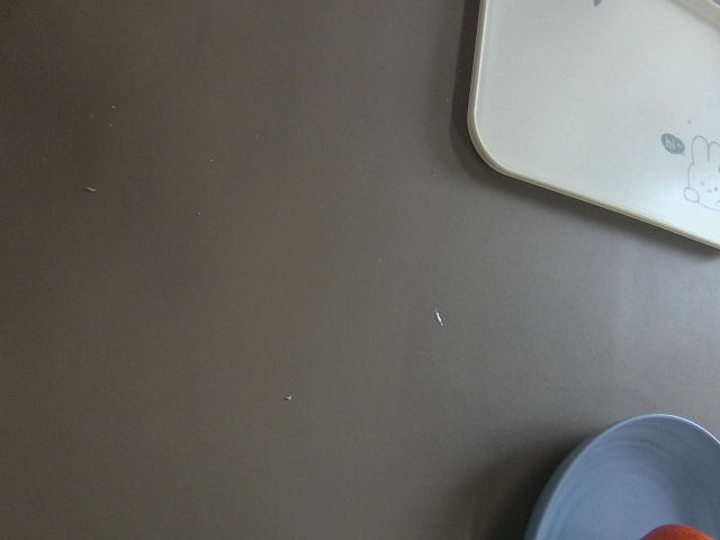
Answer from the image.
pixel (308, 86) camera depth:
0.309 m
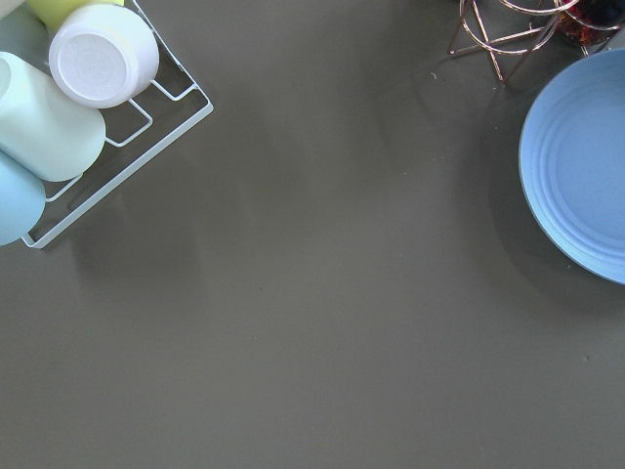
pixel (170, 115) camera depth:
0.468 m
